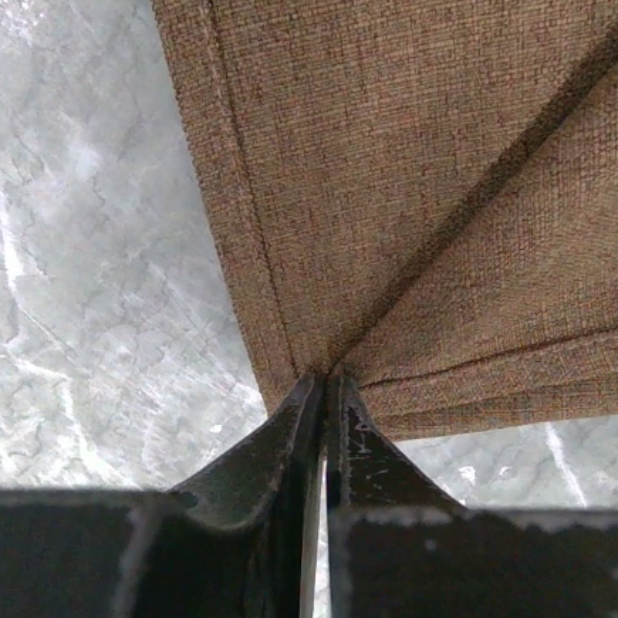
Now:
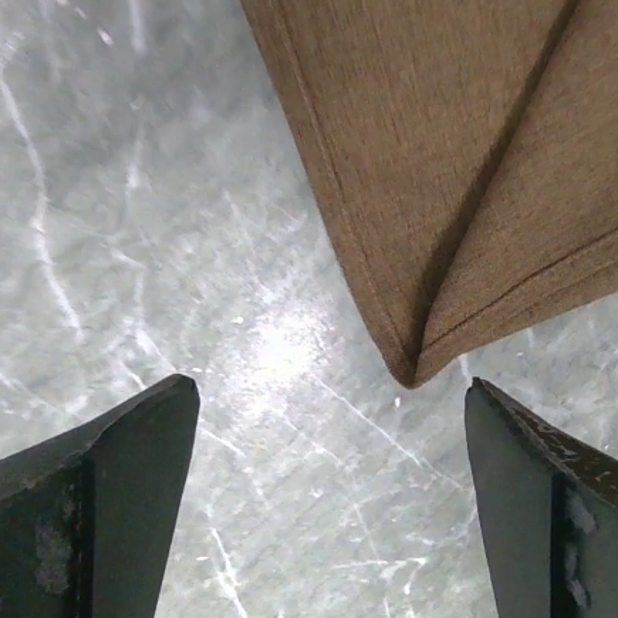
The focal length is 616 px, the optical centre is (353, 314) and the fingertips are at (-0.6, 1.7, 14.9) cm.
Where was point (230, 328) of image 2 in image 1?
[208, 439]
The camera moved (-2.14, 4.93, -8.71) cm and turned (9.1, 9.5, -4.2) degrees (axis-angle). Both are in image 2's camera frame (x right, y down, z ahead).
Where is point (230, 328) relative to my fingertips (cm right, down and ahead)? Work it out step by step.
In image 1: (208, 439)
Lens distortion: small
Corrected for the turn = (208, 439) rotated by (-9.1, -9.5, 4.2) degrees = (71, 540)
Disparity in y = 540 - 328 = 212 px
Pixels from centre = 540 - 314 = 226 px
Depth = (focal length · move down - pixels from centre · move ahead) / disparity = (616 · 4.93 - 226 · (-8.71)) / 212 = (3036.88 - (-1968.46)) / 212 = 5005.34 / 212 = 23.6 cm
Right of the camera = (x - centre x) · depth / focal length = (230 - 353) · 23.6 / 616 = -4.7 cm
Down from the camera = (y - centre y) · depth / focal length = (328 - 314) · 23.6 / 616 = 0.5 cm
Offset = (right, down, depth) - fingertips = (-4.7, 0.5, 23.6) - (-0.6, 1.7, 14.9) = (-4.1, -1.2, 8.7) cm
Is that point where the fingertips would close? no
